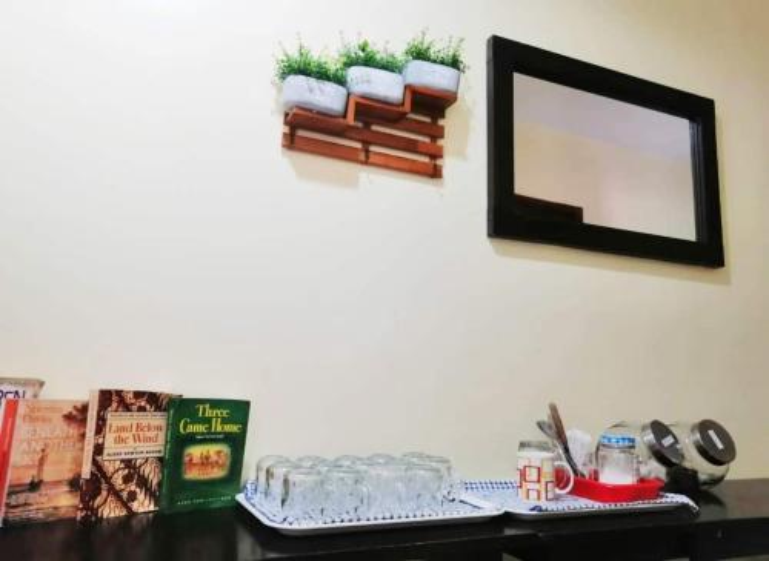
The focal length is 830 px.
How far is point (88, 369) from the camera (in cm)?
130.6
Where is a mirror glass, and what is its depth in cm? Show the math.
Position in the image: (602, 160)
Endpoints: (514, 120), (694, 205)
Size in the image = sqrt((694 - 514)^2 + (205 - 120)^2) = 199 px
Physical size ≈ 44.0 cm
Depth = focal length * physical size / size in the image = 830 * 44.0 / 199 = 183.5 cm
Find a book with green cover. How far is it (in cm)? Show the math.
Position in the image: (203, 454)
Endpoints: (188, 509), (217, 400)
Size in the image = sqrt((217 - 188)^2 + (509 - 400)^2) = 113 px
Physical size ≈ 17.5 cm
Depth = focal length * physical size / size in the image = 830 * 17.5 / 113 = 128.5 cm
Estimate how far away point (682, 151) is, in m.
1.959
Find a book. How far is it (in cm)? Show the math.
Position in the image: (123, 454)
Endpoints: (109, 517), (136, 391)
Size in the image = sqrt((136 - 109)^2 + (517 - 391)^2) = 129 px
Physical size ≈ 19.2 cm
Depth = focal length * physical size / size in the image = 830 * 19.2 / 129 = 123.5 cm
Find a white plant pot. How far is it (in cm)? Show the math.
Position in the image: (314, 96)
Endpoints: (283, 88), (346, 102)
Size in the image = sqrt((346 - 283)^2 + (102 - 88)^2) = 65 px
Physical size ≈ 11.3 cm
Depth = focal length * physical size / size in the image = 830 * 11.3 / 65 = 144.3 cm
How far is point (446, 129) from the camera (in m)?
1.644
